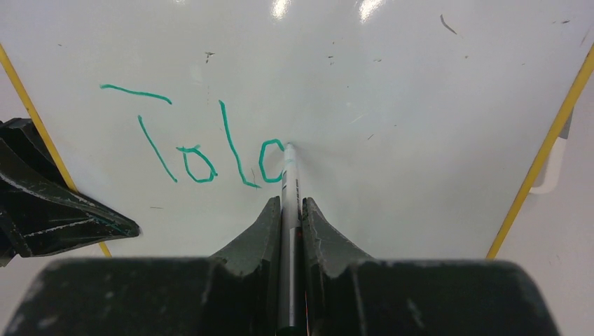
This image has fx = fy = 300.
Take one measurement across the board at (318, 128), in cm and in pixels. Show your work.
Physical size ≈ 33.3 cm
Opposite edges: (47, 128), (548, 128)
Apparent size = 548 - 47 = 501 px
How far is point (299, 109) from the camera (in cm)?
19.0
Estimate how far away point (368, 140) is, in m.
0.198
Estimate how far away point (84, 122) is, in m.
0.209
